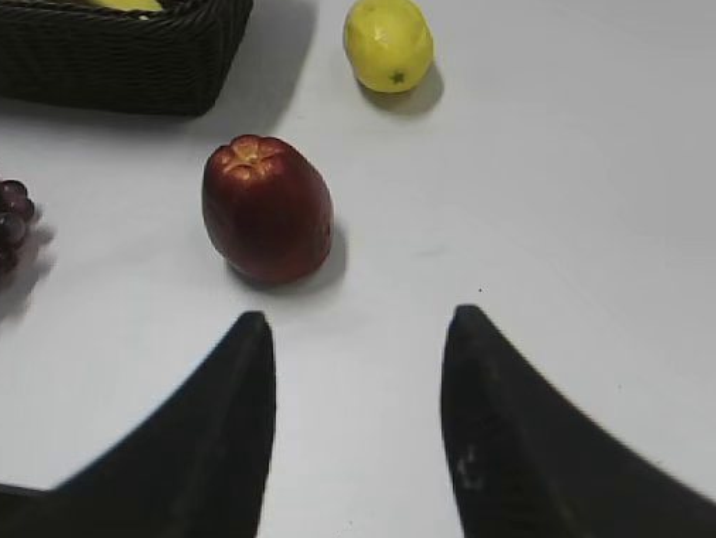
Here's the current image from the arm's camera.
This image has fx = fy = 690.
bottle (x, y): bottle not visible
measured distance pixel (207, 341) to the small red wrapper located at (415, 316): no small red wrapper in this image
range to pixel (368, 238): 43 cm
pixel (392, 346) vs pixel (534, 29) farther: pixel (534, 29)
